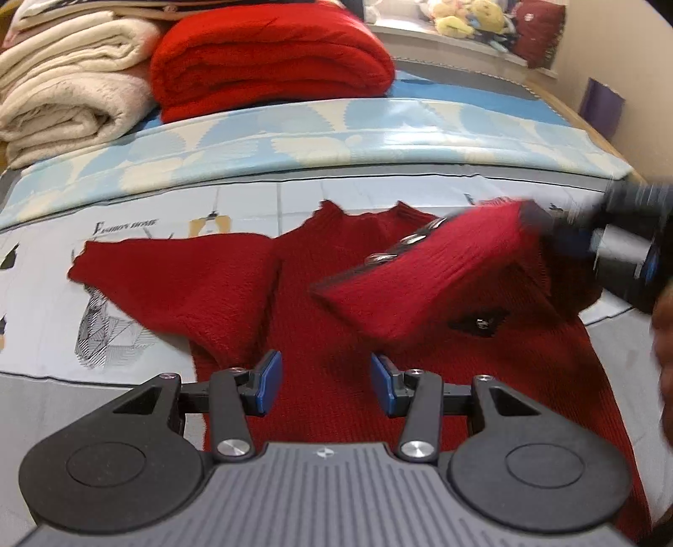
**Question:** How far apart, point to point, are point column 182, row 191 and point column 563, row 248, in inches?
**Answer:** 20.4 inches.

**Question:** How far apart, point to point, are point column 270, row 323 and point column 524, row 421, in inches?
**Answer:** 11.3 inches.

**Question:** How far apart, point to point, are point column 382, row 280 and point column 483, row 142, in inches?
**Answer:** 23.0 inches.

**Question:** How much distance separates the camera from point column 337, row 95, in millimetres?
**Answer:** 645 millimetres.

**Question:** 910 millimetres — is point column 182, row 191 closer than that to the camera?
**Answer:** Yes.

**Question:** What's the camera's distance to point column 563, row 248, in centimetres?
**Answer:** 17.6 centimetres.

